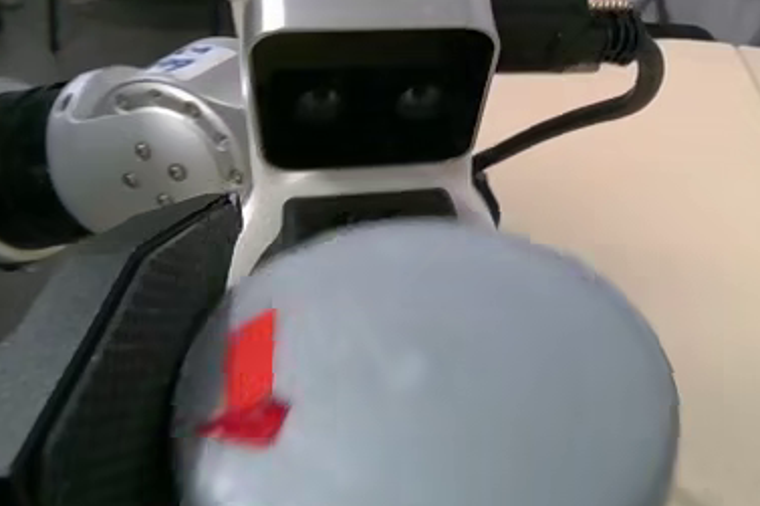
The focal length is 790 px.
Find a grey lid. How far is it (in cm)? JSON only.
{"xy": [472, 454], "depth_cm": 6.6}
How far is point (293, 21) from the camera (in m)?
0.123
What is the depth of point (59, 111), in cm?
24.0
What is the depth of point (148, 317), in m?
0.069
